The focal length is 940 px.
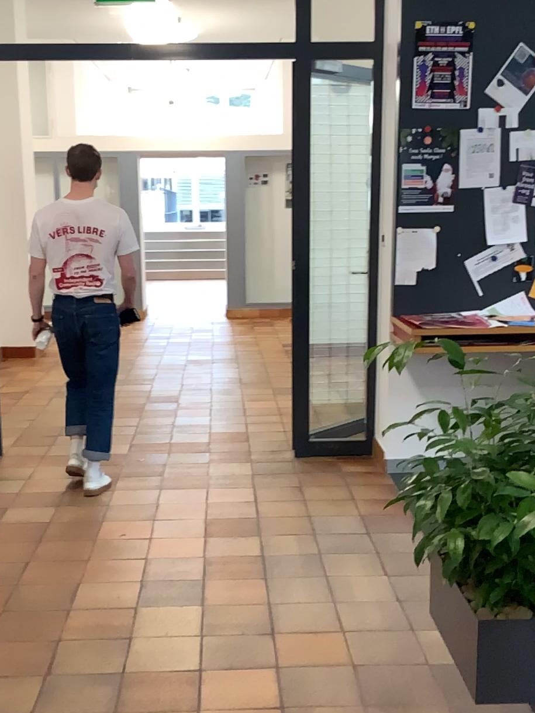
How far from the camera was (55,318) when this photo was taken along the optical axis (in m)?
4.82

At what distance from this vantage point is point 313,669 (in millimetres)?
3011

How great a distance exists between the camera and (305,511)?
4.50 metres

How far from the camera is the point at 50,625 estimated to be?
3.33 metres

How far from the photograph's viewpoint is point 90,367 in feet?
15.8

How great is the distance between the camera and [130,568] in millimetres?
3843

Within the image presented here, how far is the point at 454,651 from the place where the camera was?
242 cm

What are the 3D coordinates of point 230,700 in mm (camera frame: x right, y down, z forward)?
(-113, 1052, 2828)

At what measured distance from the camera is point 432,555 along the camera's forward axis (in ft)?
7.66

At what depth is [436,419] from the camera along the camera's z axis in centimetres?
265
